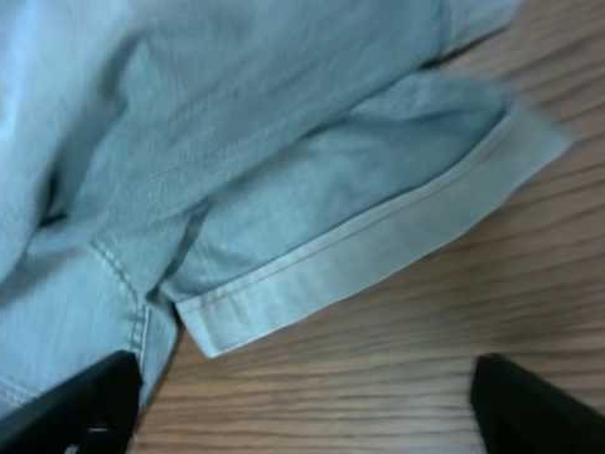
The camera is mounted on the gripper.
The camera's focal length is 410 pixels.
Am I to the right of the denim garment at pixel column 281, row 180, meaning I should slide left? Yes or no?
Answer: Yes
How far forward, along the gripper's axis, is the denim garment from the tips of the jaws in centimeters?
Answer: 12.7 cm
